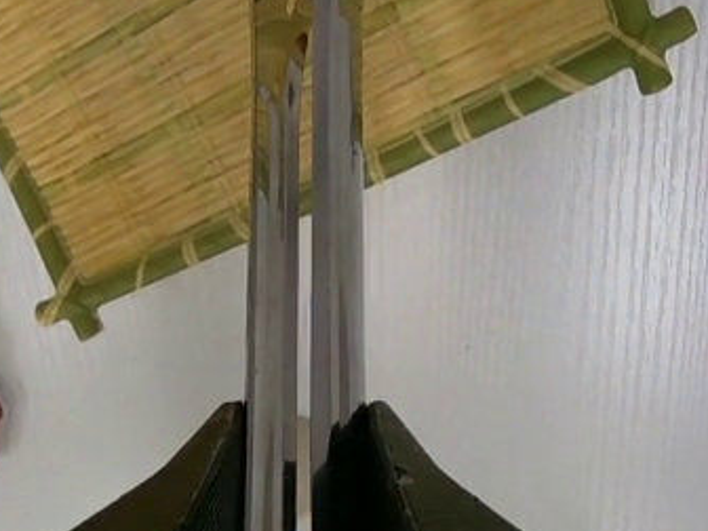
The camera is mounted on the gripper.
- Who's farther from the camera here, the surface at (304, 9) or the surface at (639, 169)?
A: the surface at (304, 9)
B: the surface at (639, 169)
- B: the surface at (639, 169)
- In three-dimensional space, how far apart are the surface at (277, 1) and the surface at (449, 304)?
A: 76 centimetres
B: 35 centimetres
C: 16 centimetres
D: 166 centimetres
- C: 16 centimetres
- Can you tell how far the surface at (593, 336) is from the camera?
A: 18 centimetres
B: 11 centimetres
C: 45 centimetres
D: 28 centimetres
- D: 28 centimetres
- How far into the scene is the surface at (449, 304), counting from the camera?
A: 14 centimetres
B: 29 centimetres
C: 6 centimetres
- B: 29 centimetres
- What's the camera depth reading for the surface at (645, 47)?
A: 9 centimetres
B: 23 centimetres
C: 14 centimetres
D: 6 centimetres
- B: 23 centimetres
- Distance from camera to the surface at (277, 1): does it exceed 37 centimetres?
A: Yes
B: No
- B: No
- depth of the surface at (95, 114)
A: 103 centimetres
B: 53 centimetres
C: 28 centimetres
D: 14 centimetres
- C: 28 centimetres
